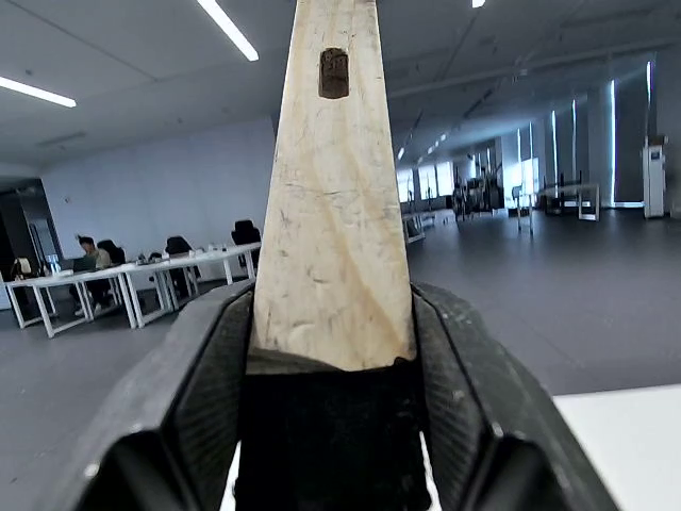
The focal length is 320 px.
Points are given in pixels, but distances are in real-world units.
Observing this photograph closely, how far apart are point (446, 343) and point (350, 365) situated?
0.89 inches

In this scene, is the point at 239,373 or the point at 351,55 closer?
the point at 239,373

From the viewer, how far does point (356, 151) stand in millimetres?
96

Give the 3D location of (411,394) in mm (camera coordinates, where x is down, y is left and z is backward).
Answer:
(28, -16, -74)

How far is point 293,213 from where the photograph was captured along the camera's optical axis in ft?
0.295

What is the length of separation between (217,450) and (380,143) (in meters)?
0.090

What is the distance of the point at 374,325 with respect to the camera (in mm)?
77

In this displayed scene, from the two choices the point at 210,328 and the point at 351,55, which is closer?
the point at 210,328

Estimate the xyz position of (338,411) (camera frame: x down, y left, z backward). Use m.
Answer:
(0.032, 0.000, -0.073)

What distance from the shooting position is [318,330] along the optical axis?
7.8cm

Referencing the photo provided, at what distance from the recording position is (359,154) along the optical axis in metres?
0.096

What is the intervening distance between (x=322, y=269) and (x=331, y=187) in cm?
2.5

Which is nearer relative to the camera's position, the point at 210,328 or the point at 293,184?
the point at 210,328

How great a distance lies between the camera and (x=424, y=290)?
0.083 meters

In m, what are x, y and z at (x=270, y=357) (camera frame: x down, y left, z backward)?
(0.020, 0.017, -0.077)

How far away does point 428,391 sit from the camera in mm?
73

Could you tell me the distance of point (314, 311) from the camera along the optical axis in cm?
7.9

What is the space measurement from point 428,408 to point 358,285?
32 mm

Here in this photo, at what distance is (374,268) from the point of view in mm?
83
